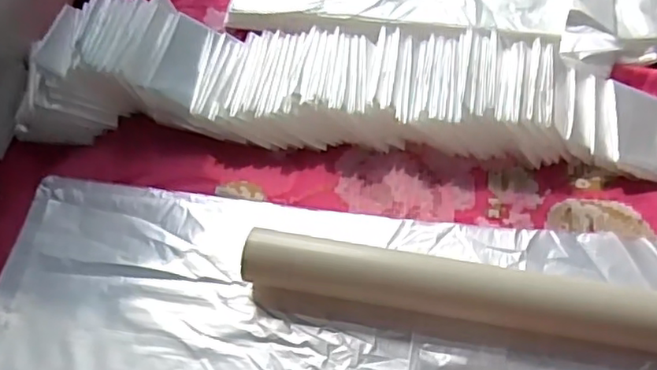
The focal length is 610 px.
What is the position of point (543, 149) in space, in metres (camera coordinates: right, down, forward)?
(0.168, -0.028, 0.465)

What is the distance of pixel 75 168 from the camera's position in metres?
0.504

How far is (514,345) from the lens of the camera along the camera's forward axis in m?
0.391

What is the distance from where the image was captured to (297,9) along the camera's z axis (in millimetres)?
572

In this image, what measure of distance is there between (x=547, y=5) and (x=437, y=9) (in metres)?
0.101

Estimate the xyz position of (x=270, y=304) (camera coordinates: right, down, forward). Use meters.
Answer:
(-0.040, 0.084, 0.426)

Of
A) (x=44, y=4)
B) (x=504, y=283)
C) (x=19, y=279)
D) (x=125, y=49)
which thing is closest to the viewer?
(x=504, y=283)

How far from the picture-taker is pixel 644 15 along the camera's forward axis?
53.7cm

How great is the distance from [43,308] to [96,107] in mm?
169

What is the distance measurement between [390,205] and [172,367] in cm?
19.4

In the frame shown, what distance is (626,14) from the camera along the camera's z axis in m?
0.540

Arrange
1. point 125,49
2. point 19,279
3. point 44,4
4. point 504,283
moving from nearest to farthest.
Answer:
1. point 504,283
2. point 19,279
3. point 125,49
4. point 44,4

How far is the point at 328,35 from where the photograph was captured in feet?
1.672

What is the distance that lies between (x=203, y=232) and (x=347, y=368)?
0.152 meters

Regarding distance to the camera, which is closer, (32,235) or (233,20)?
(32,235)

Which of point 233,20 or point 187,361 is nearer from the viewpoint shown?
point 187,361

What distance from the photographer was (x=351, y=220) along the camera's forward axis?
1.513 feet

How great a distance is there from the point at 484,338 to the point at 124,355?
0.787 feet

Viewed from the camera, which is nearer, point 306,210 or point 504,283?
point 504,283

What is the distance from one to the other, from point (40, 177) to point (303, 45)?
0.769 feet

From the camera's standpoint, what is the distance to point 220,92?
0.495 meters

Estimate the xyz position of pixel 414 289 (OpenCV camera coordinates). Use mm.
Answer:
(59, 72, 410)

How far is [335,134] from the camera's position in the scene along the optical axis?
487 millimetres
